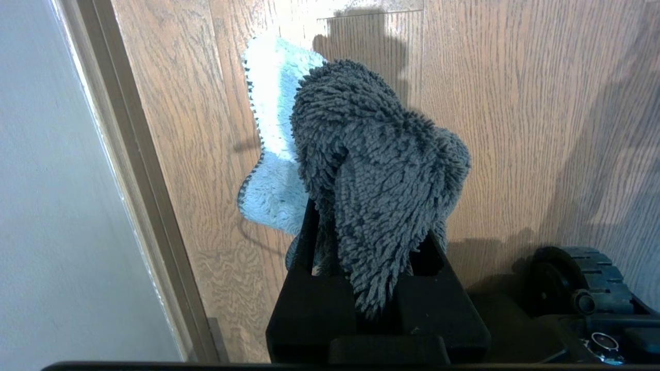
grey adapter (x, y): not found
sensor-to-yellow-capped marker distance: not visible
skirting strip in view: yes
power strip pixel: power strip not visible
